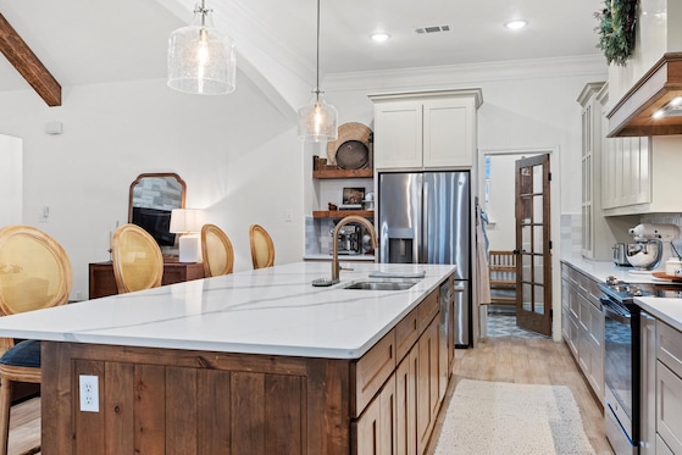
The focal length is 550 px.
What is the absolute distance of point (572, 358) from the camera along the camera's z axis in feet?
15.8

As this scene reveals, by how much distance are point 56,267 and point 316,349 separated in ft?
4.97

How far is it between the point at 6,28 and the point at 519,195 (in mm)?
5594

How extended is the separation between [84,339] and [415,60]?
4.77 meters

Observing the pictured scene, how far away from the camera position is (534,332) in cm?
593

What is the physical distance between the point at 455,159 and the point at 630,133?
6.62 feet

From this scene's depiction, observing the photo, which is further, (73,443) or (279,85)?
(279,85)

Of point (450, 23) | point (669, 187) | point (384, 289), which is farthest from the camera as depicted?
point (450, 23)

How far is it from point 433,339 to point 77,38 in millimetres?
4696

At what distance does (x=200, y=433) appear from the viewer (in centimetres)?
151

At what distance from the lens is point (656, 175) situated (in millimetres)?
3417

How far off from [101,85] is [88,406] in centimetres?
546

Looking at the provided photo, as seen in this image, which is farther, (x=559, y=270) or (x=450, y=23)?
(x=559, y=270)

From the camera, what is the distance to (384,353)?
174cm

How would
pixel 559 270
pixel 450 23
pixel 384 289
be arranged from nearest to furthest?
1. pixel 384 289
2. pixel 450 23
3. pixel 559 270

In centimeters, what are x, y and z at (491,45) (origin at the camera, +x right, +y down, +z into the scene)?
(139, -169, 514)

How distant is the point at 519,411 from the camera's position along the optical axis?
11.5 ft

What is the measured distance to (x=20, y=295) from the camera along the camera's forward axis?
84.8 inches

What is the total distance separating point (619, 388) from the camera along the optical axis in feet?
8.85

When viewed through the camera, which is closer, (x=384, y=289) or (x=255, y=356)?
(x=255, y=356)

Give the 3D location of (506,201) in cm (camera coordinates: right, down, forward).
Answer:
(249, -38, 829)

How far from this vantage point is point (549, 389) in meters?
3.95

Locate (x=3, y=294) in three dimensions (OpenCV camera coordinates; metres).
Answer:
(-1.28, 0.25, 2.07)
